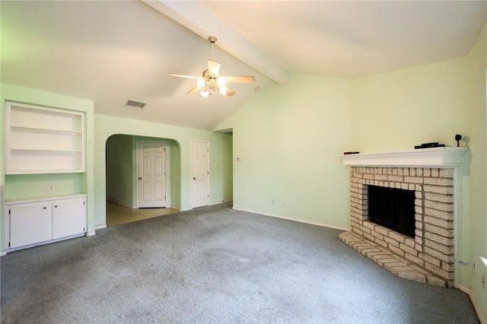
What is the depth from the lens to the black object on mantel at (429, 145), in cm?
238.3
